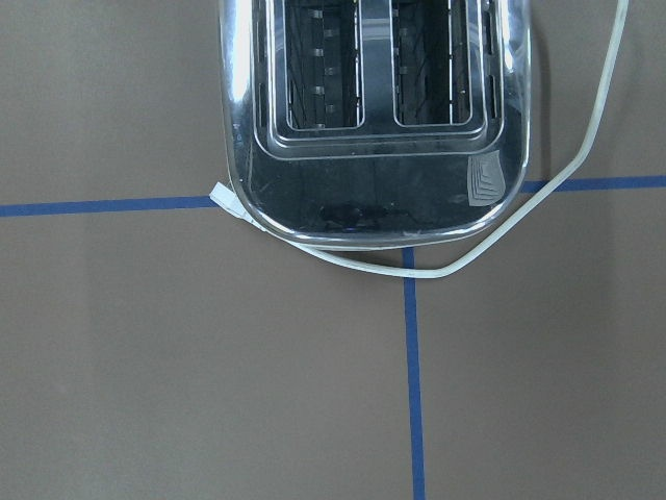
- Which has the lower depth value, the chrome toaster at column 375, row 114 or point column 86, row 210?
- The chrome toaster at column 375, row 114.
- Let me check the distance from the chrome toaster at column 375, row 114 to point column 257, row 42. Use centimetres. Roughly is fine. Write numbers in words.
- Seven centimetres.
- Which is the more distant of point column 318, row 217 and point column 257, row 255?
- Point column 257, row 255.
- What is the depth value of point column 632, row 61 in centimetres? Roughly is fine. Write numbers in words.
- Forty-four centimetres.
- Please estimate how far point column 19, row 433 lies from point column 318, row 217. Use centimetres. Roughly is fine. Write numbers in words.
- Thirty-six centimetres.
